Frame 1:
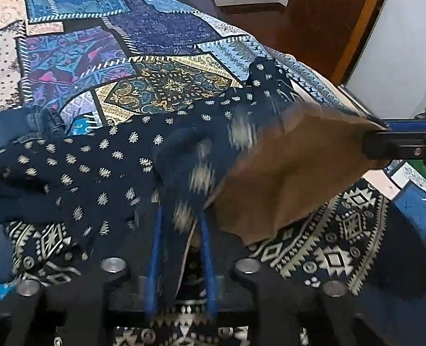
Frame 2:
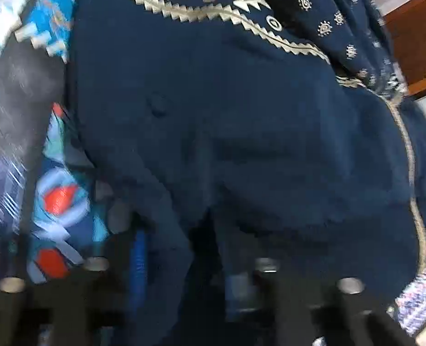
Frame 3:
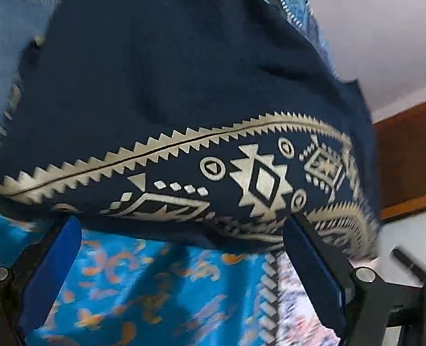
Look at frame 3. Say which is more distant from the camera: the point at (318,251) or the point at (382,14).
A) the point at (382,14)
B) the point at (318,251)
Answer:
A
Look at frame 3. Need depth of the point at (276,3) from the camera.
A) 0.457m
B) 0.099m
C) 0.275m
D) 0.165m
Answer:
A
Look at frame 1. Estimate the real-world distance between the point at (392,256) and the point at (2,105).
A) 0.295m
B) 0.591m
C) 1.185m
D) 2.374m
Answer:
B
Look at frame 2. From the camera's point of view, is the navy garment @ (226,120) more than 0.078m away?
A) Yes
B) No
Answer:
A
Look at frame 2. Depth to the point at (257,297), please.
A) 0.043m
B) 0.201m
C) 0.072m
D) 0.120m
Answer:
C
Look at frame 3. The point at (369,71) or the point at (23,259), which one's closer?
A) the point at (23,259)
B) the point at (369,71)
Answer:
A
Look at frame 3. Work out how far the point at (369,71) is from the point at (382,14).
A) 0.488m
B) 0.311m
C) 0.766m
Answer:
A
